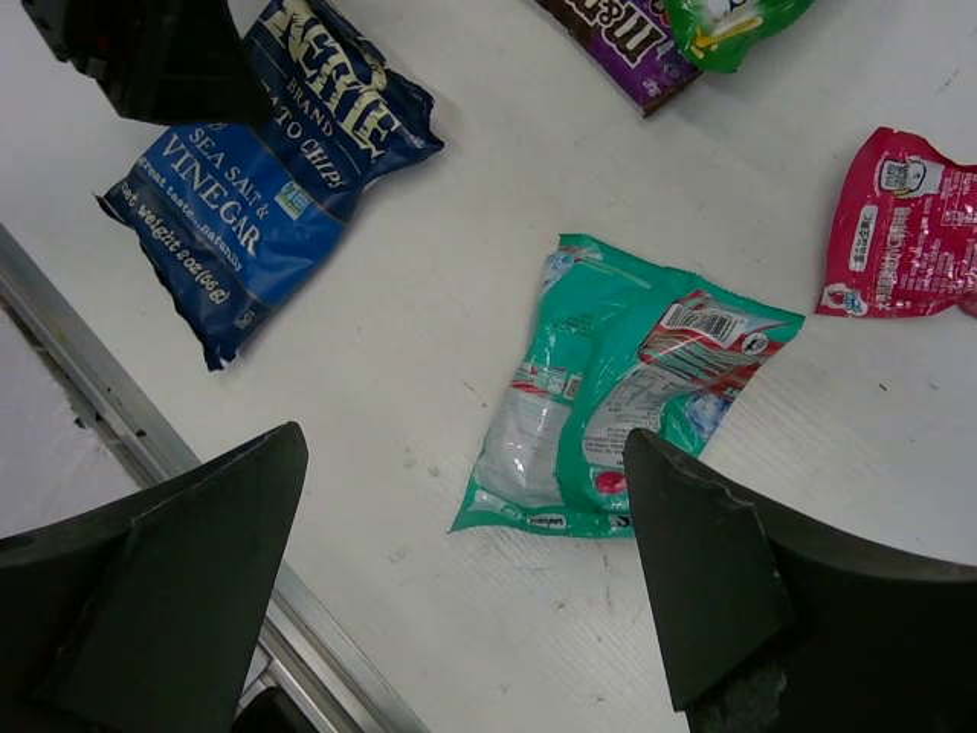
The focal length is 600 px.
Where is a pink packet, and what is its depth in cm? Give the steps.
Pixel: (904, 232)
Edge pixels: (893, 316), (926, 140)
Size in the image = √((926 − 893)² + (316 − 140)²) = 179 px
Actual size ≈ 8.2 cm
Depth = focal length × actual size / size in the image = 600 × 8.2 / 179 = 27.5 cm
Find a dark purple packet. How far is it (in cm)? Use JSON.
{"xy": [626, 34], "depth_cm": 31.5}
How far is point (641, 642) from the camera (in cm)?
30.8
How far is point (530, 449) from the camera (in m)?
0.294
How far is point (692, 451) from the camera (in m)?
0.302
